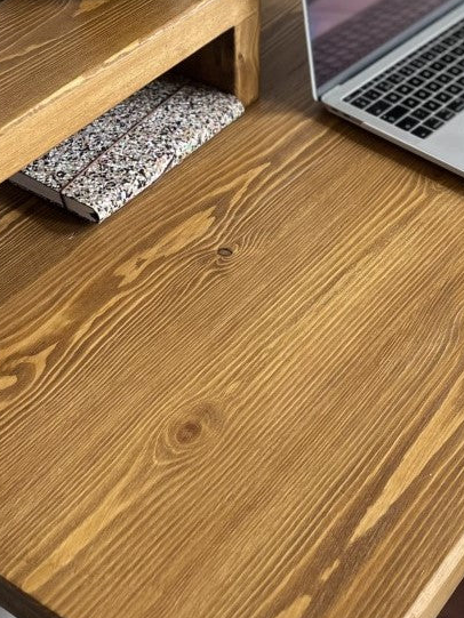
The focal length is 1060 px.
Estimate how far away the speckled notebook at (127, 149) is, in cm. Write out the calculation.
Endpoints: (50, 202), (216, 89)
Real span: about 17.4 cm
Span in pixels = sqrt((216 - 50)^2 + (202 - 89)^2) = 201 px
Distance from the camera = focal length * real span / span in pixels = 1060 * 17.4 / 201 = 91.8 cm
